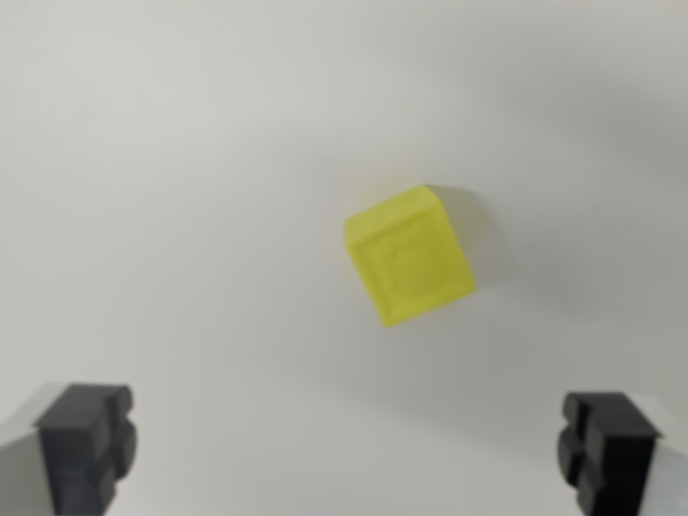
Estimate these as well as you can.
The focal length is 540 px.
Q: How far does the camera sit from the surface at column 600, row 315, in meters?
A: 0.34
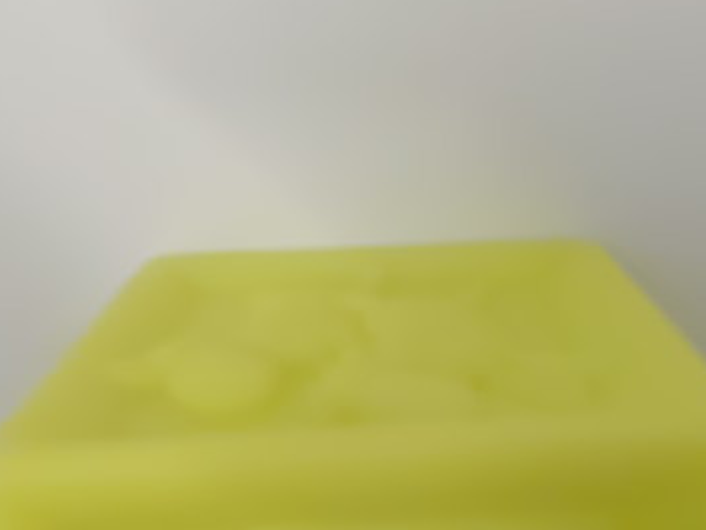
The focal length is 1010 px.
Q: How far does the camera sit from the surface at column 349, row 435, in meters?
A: 0.07
